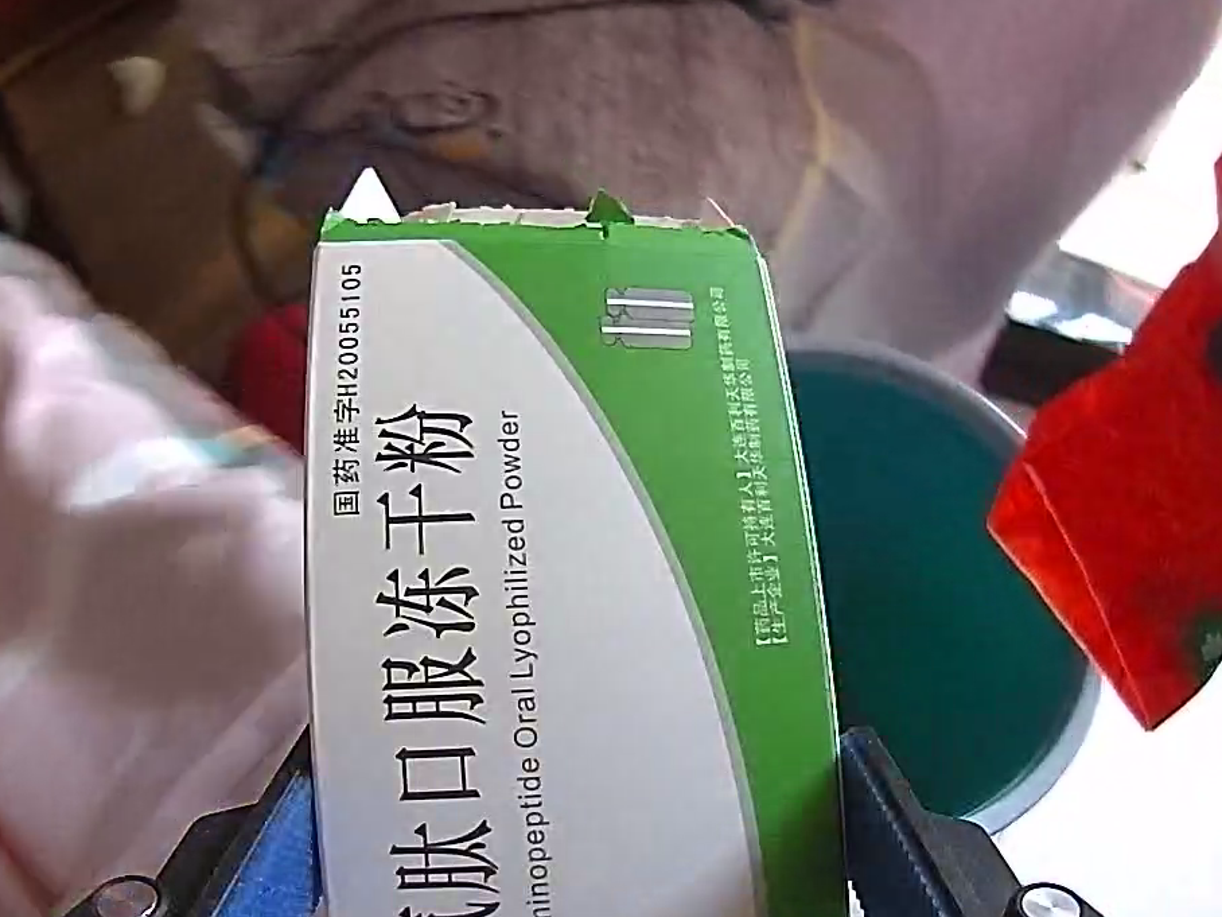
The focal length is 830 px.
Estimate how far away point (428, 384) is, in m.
0.114
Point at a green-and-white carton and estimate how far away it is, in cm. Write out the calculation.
Location: (575, 676)
Edges: (312, 702), (829, 671)
Size in pixels = sqrt((829 - 312)**2 + (702 - 671)**2) = 518 px
True size ~ 7.0 cm
Depth = focal length * true size / size in pixels = 830 * 7.0 / 518 = 11.2 cm
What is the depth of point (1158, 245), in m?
1.142
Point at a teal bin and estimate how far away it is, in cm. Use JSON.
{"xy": [948, 657], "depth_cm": 41.7}
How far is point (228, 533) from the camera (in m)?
0.205
